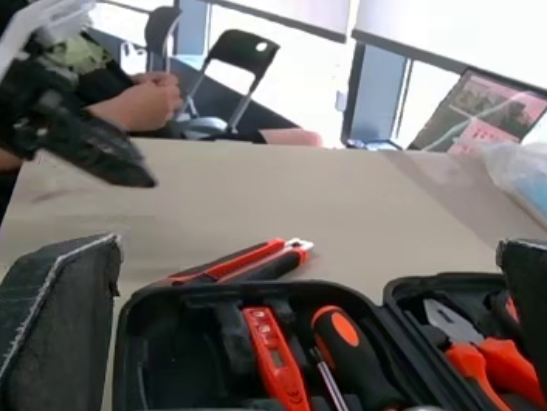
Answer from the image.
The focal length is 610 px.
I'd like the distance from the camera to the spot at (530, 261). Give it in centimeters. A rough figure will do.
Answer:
9 centimeters
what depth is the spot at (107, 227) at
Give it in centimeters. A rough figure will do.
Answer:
46 centimeters
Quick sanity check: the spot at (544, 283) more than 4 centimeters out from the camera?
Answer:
yes
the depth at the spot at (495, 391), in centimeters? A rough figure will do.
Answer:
30 centimeters
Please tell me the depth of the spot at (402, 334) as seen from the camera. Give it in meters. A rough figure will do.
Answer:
0.33 meters
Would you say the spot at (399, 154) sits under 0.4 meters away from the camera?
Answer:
no
